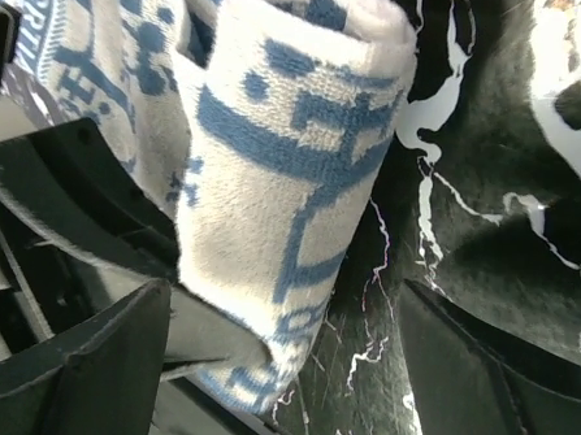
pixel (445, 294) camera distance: 15.7 cm
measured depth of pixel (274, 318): 16.2 cm
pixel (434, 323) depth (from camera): 11.1 cm
